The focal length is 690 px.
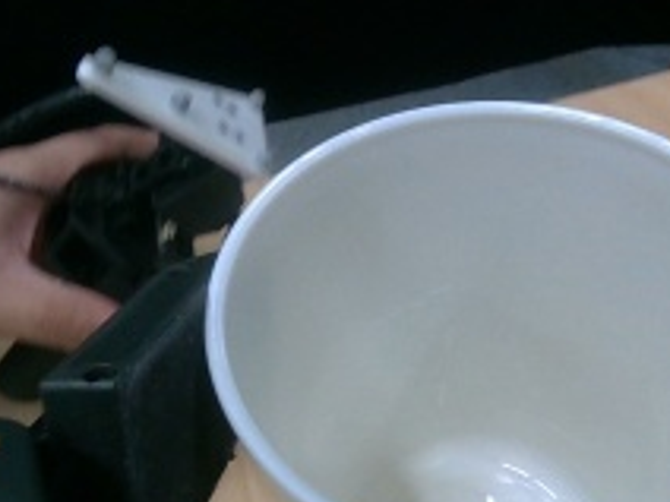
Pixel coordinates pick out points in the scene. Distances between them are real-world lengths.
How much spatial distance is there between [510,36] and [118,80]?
1199 millimetres

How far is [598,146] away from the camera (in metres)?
0.097

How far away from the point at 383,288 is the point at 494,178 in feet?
0.089

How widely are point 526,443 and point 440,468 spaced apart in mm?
19

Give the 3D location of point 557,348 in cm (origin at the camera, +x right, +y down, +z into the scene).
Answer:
(4.3, 1.9, 12.7)

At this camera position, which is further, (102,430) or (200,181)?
(200,181)

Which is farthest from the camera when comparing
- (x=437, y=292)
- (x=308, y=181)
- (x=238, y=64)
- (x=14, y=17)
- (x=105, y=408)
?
(x=238, y=64)

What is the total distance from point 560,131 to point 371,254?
0.036 m

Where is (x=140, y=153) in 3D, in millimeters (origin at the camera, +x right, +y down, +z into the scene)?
(-77, -39, 288)

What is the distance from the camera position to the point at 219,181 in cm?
26.6

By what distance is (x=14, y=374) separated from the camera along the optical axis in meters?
0.317

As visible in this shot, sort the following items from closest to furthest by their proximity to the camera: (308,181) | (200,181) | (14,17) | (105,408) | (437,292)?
(105,408) < (308,181) < (437,292) < (200,181) < (14,17)

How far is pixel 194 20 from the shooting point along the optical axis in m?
1.106

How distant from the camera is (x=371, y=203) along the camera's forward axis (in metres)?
0.106

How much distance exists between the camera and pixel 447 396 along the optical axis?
0.466 feet

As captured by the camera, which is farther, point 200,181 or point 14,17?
point 14,17

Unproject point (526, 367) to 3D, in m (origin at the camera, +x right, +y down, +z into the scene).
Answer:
(0.039, 0.024, 0.134)

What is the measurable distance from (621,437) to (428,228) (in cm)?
5.3

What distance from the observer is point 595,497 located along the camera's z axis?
129 millimetres

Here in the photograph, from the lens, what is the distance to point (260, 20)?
1.140 m

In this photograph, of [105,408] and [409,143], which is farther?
[409,143]

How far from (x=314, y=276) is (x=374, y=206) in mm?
14

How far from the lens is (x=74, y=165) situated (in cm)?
28.1
